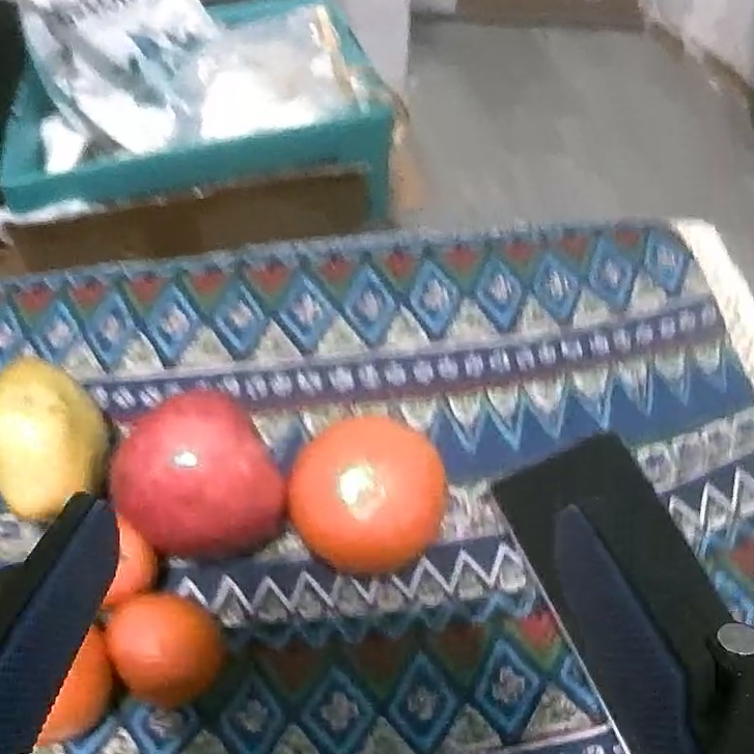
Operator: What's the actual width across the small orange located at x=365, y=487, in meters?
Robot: ~0.063 meters
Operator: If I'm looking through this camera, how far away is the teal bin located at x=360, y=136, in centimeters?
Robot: ~53.7 centimeters
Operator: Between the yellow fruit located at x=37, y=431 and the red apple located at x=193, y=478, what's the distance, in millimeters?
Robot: ~79 millimeters
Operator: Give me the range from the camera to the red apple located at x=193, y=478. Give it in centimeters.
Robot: ~23.5 centimeters
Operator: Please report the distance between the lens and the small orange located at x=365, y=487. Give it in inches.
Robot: ~9.6 inches
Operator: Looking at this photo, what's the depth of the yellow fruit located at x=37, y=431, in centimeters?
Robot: ~25.4 centimeters
